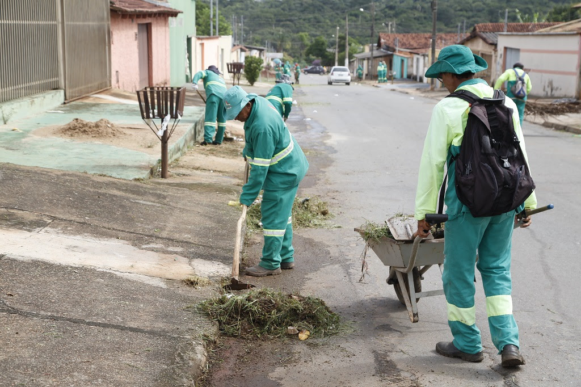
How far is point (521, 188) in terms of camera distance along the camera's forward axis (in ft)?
12.6

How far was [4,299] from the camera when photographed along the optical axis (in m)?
4.16

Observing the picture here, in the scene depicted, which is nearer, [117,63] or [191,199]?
[191,199]

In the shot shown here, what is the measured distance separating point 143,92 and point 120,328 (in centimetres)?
477

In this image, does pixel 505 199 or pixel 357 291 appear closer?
pixel 505 199

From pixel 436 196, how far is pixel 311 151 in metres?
9.47

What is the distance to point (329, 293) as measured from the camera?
5.45m

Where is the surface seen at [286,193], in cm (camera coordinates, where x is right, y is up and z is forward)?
(-3, 0, 579)

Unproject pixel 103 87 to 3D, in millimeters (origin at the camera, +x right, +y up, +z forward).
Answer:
(-4917, 2798, 17484)

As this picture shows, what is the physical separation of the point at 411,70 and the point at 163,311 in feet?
193

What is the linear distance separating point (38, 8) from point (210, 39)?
28796mm

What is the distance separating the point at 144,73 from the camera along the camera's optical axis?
21891mm

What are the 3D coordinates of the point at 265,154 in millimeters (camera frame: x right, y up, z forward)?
(-206, 324, 5547)

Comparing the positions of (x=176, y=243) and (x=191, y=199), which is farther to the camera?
(x=191, y=199)

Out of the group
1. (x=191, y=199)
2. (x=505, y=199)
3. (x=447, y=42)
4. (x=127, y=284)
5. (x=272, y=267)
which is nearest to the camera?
(x=505, y=199)

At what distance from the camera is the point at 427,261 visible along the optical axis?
14.7 ft

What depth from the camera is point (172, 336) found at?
13.6 ft

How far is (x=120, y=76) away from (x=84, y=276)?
1499 cm

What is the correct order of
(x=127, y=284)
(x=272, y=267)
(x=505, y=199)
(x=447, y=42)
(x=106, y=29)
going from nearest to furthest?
(x=505, y=199) < (x=127, y=284) < (x=272, y=267) < (x=106, y=29) < (x=447, y=42)

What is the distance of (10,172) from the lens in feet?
23.6

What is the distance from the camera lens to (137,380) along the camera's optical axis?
3549mm

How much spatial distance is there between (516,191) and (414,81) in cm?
5236

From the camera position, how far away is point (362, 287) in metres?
5.59
